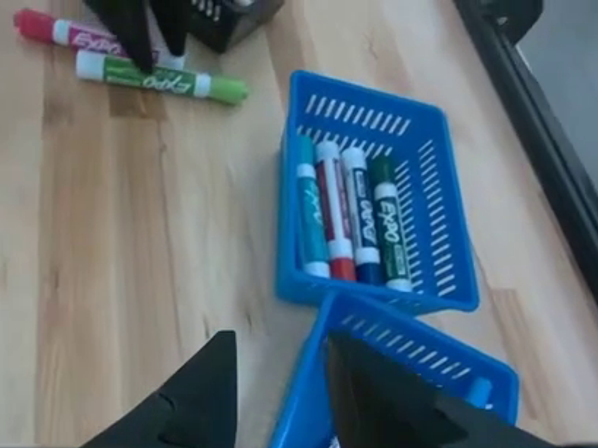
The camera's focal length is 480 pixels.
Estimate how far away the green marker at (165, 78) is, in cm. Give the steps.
True size ≈ 12.2 cm
Opposite edges: (76, 63), (248, 93)
Size in the image = √((248 - 76)² + (93 - 63)²) = 175 px
Distance from the camera = focal length × true size / size in the image = 480 × 12.2 / 175 = 33.5 cm
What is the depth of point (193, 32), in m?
0.375
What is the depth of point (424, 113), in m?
0.326
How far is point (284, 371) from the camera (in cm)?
27.9
